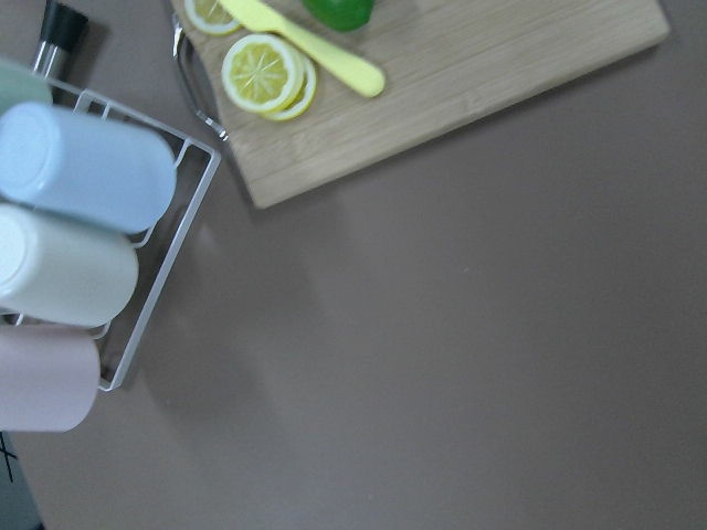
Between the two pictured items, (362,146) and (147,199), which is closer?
(147,199)

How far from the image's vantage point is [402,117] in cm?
38.6

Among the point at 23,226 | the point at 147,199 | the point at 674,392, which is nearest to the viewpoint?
the point at 23,226

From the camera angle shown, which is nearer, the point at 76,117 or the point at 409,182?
the point at 76,117

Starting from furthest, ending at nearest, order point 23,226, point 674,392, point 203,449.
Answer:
point 203,449
point 674,392
point 23,226

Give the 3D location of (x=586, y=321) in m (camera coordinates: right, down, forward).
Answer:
(0.174, 0.040, 0.386)

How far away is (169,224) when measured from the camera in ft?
1.421

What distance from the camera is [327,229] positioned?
415mm

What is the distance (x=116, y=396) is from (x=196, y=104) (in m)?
0.261

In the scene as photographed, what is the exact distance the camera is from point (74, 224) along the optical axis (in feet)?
1.038

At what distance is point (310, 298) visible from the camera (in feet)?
1.373

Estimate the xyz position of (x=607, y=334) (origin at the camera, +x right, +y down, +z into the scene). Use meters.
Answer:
(0.189, 0.049, 0.384)

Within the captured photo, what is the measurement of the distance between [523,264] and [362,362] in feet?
0.481

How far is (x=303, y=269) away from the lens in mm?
419

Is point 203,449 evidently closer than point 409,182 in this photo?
No

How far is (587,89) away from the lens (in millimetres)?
381

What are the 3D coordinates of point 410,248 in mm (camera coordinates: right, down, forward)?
(44, -15, 405)

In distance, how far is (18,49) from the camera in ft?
1.483

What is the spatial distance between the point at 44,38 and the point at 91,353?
0.906ft

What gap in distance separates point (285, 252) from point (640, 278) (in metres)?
0.272

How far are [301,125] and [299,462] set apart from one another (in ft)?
0.894

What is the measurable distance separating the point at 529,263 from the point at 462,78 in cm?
14.7

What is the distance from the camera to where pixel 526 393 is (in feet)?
1.295
